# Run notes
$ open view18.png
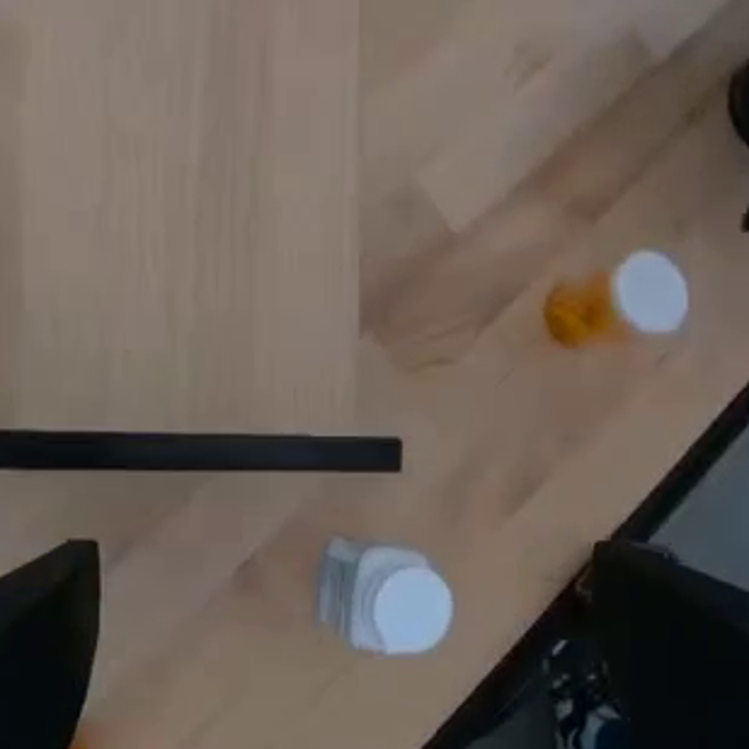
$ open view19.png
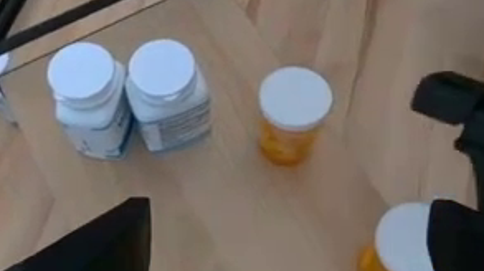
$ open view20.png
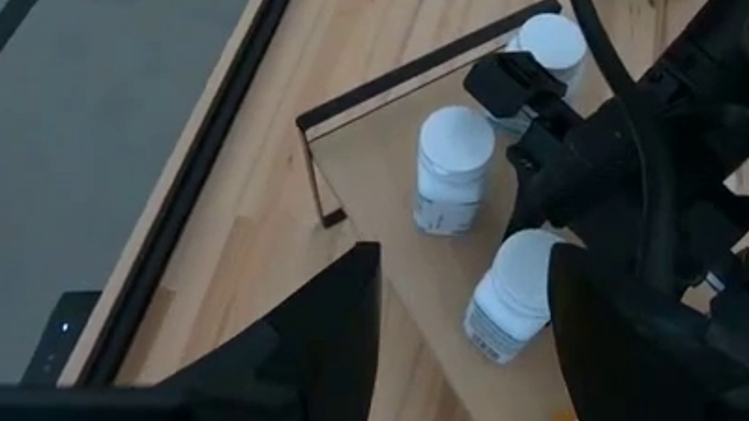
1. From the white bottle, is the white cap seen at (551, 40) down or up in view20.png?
up
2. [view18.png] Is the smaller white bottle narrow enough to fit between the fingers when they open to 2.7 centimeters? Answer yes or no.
no
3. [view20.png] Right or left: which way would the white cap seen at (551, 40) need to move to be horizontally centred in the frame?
left
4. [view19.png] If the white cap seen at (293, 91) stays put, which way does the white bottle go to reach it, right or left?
right
